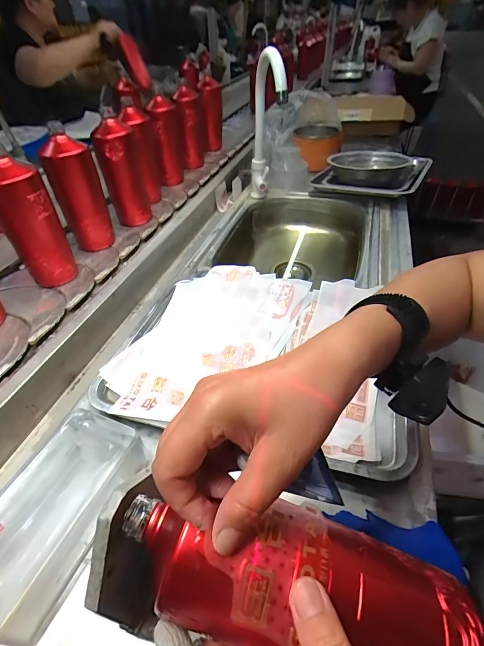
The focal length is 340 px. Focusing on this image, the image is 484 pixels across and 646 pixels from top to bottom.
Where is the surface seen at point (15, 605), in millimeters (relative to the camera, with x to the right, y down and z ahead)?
(-169, 211, 254)

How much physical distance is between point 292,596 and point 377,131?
5.054 feet

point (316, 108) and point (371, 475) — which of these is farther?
point (316, 108)

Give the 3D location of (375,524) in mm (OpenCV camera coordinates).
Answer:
(109, 165, 278)

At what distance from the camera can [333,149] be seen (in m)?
1.028

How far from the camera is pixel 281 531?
0.652 ft

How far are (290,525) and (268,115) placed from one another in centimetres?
120.3

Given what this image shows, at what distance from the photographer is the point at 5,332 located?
510 millimetres

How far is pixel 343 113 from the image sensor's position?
1304 mm

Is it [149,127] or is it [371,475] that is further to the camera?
[149,127]

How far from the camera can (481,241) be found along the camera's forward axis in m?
2.227

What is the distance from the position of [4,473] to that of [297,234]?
71.0 centimetres

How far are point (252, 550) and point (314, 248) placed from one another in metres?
0.715

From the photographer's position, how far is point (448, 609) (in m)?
0.191

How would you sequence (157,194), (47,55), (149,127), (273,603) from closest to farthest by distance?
1. (273,603)
2. (149,127)
3. (157,194)
4. (47,55)

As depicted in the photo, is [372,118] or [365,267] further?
[372,118]

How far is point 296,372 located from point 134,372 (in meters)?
0.321

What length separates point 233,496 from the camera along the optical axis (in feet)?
0.590

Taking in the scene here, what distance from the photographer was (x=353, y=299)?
0.530 m

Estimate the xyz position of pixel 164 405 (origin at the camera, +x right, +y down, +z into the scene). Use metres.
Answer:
(-0.095, 0.101, 0.417)

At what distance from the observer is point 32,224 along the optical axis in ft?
1.692

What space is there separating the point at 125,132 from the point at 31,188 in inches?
9.55

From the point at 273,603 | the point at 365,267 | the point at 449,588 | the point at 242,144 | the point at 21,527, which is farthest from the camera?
the point at 242,144
